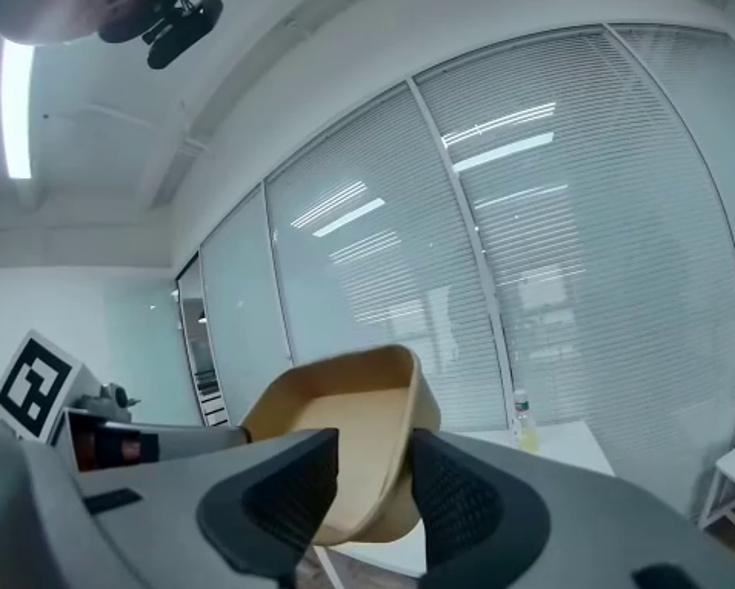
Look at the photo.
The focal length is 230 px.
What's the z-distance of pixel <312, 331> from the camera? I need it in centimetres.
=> Around 122 centimetres.
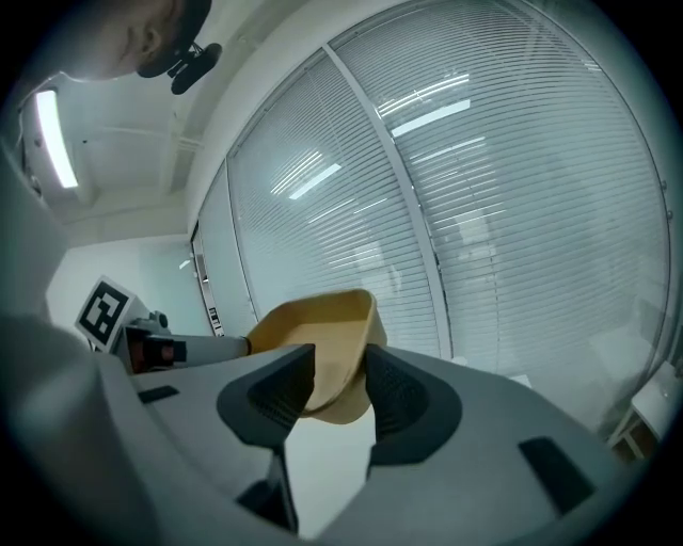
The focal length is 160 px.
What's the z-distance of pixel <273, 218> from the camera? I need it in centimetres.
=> Around 79 centimetres.
